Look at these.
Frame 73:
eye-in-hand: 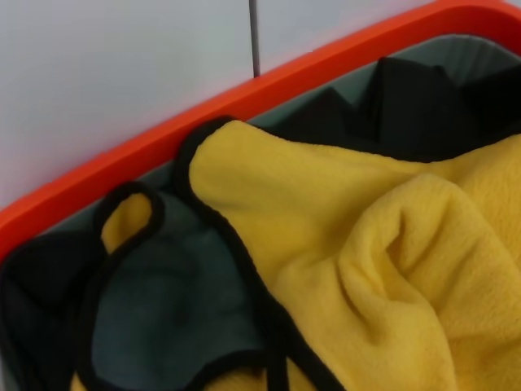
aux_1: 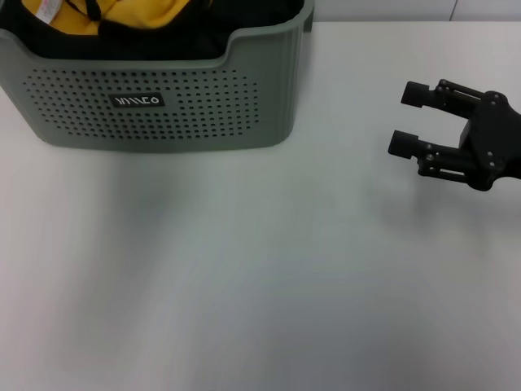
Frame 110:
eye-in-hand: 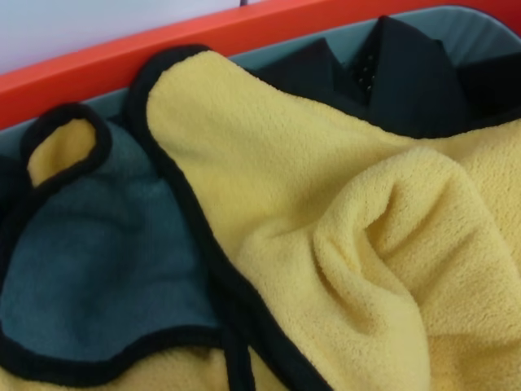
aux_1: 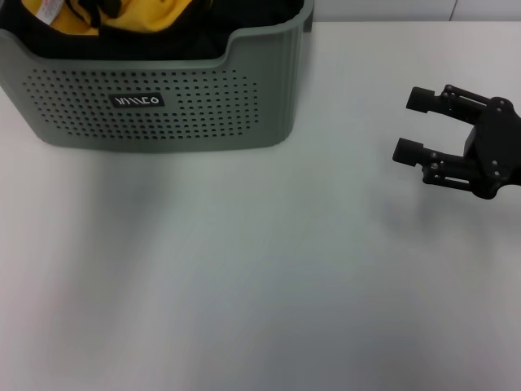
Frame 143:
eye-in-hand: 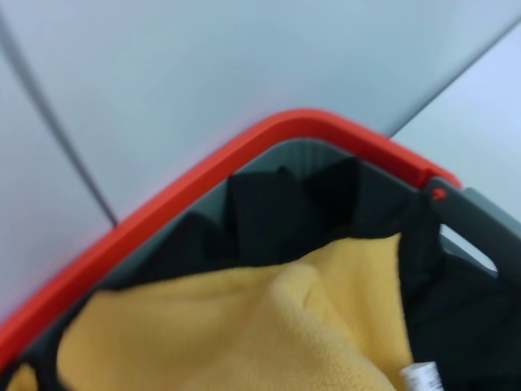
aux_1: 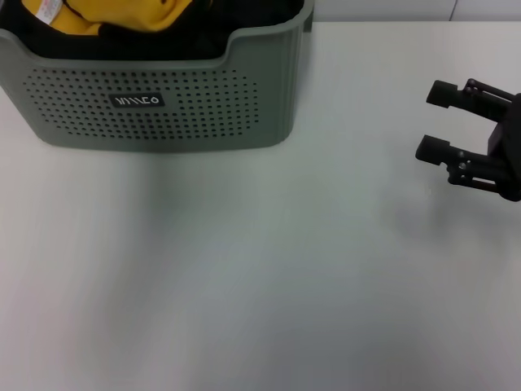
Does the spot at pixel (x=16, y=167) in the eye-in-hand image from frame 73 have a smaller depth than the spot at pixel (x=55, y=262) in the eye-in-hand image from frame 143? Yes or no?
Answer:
yes
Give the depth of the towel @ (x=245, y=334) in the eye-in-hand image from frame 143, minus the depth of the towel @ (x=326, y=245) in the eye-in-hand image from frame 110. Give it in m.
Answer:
0.078 m
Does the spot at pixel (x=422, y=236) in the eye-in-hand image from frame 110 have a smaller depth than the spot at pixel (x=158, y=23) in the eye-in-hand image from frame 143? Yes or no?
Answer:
yes
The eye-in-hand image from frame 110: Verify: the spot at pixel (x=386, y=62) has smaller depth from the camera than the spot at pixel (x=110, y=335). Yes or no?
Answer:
no
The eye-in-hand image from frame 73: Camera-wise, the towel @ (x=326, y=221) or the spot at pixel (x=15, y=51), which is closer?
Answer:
the spot at pixel (x=15, y=51)
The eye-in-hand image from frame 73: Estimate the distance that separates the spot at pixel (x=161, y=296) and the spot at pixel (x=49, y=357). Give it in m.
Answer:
roughly 0.065 m
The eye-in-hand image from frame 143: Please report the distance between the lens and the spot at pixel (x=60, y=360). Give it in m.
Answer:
roughly 0.284 m
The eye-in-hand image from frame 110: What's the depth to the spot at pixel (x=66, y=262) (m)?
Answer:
roughly 0.199 m
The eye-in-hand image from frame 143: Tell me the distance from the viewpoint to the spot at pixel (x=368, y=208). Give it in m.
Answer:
roughly 0.303 m
